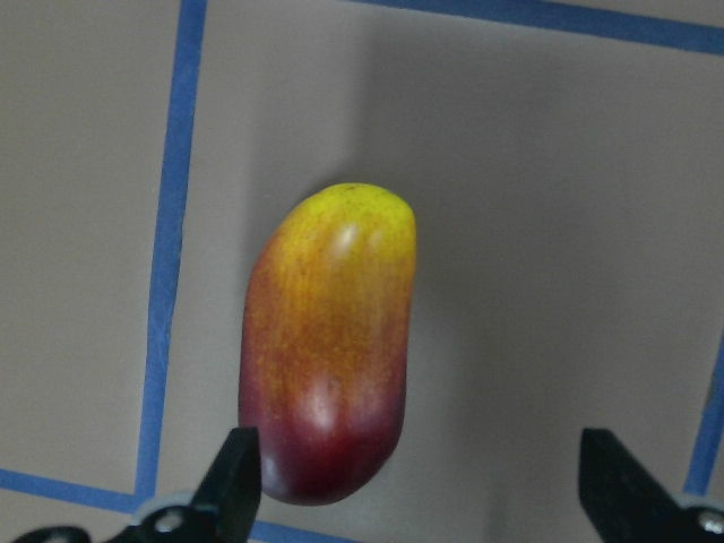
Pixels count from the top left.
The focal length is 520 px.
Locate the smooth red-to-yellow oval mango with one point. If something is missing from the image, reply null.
(329, 352)
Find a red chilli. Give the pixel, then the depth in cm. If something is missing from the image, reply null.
null
